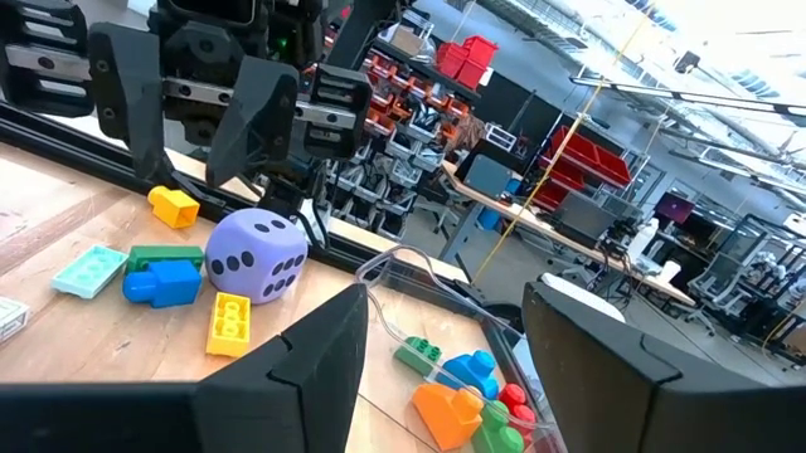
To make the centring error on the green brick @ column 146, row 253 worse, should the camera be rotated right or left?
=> Right
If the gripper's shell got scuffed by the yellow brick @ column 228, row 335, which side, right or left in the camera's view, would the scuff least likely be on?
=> Right
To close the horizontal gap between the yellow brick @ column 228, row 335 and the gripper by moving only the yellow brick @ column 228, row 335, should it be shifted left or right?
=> Right
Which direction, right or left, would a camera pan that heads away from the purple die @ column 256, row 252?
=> Right
